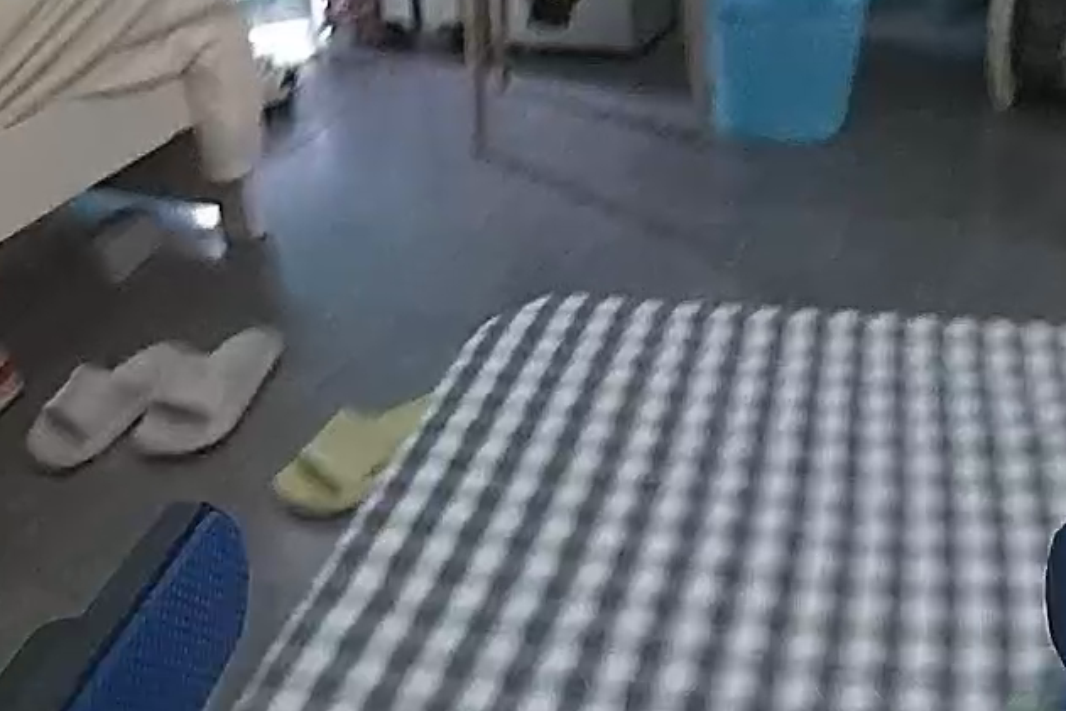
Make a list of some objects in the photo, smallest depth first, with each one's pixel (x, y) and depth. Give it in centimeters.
1. green slipper: [340, 466], 116.7 cm
2. white slipper: [95, 407], 123.1 cm
3. white slipper: [196, 401], 127.0 cm

